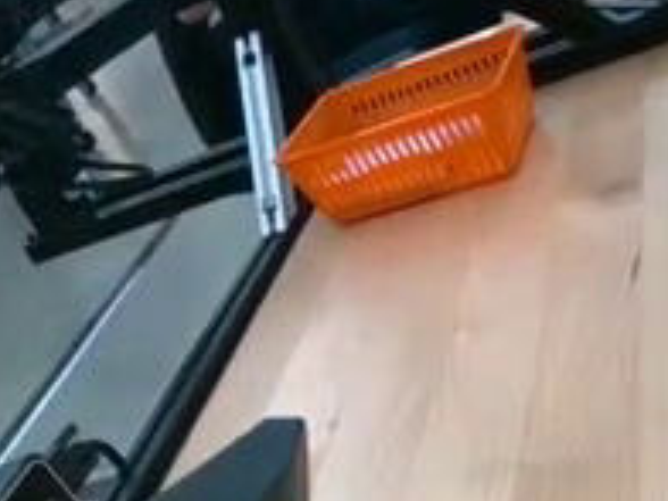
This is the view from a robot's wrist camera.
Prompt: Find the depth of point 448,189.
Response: 67.0 cm.

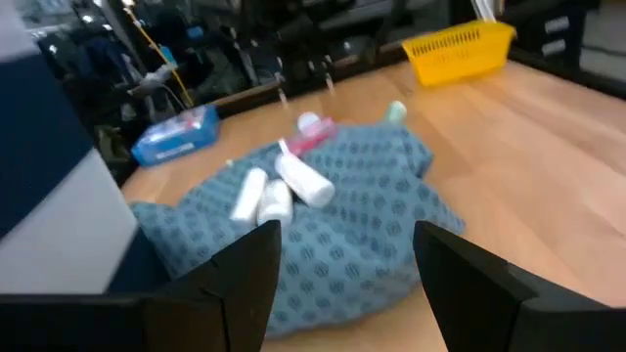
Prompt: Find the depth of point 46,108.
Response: 17.0 cm.

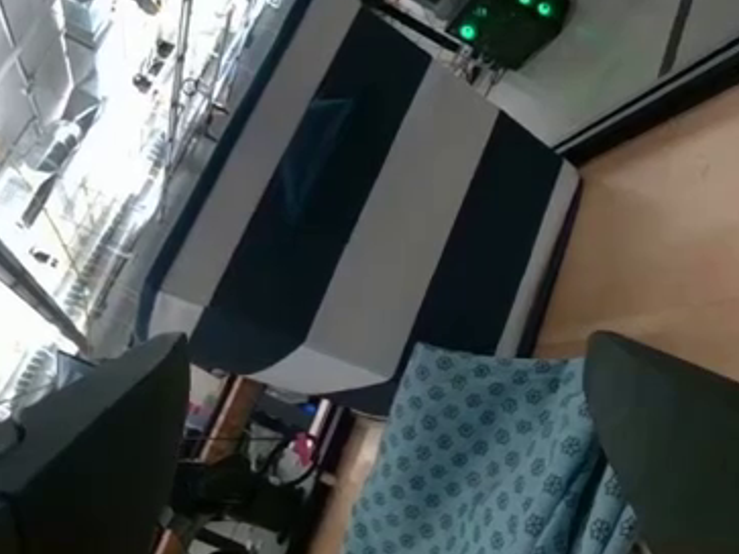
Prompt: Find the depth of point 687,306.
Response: 35.8 cm.

